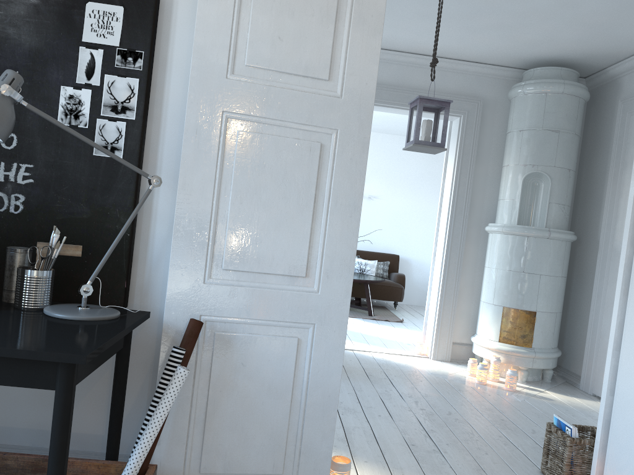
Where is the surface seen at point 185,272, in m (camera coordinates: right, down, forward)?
(-0.46, 0.09, 1.91)

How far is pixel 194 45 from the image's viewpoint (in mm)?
1871

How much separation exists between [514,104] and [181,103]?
3.74 metres

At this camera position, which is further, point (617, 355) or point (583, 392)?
point (583, 392)

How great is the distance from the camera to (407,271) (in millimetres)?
9264

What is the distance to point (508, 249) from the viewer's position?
4.77m

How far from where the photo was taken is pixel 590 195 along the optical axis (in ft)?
16.5

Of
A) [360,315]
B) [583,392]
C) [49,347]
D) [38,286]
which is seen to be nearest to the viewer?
[49,347]

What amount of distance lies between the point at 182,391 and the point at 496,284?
3556 millimetres

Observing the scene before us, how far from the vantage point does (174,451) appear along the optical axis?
194 cm

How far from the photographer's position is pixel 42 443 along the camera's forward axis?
2.07 m

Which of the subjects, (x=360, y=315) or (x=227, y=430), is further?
(x=360, y=315)

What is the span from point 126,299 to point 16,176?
0.58m

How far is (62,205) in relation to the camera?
1979 millimetres

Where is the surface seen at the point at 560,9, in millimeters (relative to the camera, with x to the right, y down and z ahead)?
(1675, -1642, 3785)

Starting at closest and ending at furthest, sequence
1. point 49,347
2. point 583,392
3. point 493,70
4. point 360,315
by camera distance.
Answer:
1. point 49,347
2. point 583,392
3. point 493,70
4. point 360,315

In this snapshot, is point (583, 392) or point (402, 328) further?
point (402, 328)

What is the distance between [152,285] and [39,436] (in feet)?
2.33

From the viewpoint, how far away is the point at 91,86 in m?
1.97

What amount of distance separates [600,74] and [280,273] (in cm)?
431

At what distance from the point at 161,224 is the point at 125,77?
544 mm

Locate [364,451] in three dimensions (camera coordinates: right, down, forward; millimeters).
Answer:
(249, 1060, 2854)

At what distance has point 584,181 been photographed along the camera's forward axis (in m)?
5.16
